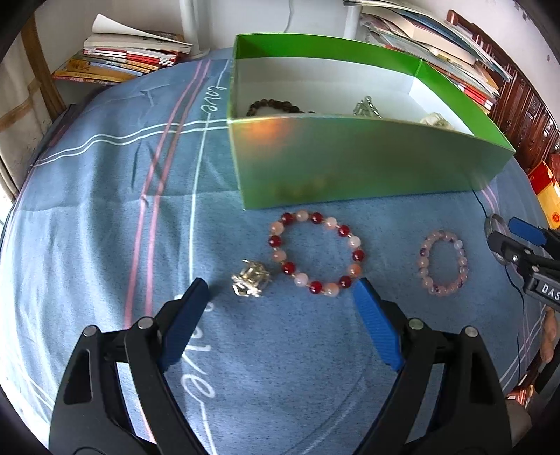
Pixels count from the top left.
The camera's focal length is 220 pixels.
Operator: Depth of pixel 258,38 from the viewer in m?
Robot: 0.182 meters, roughly.
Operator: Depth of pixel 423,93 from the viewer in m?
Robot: 0.229 meters, roughly.
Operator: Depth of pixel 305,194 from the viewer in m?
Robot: 0.136 meters, roughly.
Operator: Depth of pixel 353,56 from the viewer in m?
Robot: 0.210 meters, roughly.
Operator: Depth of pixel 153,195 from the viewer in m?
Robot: 0.150 meters, roughly.
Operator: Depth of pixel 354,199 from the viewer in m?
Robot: 0.151 meters, roughly.
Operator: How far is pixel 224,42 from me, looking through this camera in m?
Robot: I'd say 0.366 meters.
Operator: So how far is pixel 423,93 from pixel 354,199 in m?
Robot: They're about 0.256 meters apart.
